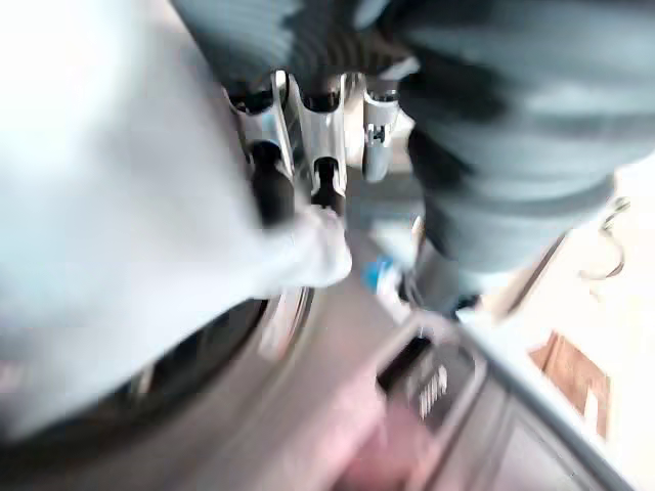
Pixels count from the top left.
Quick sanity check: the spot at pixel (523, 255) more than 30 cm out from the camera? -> No.
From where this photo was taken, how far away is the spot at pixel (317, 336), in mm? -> Close to 320 mm.
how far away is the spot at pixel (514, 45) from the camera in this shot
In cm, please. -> Around 6.5 cm.
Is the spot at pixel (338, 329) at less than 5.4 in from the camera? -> No.
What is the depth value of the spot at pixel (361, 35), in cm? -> Estimated at 6.6 cm.
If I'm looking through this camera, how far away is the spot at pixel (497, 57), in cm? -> It's 6.8 cm away.
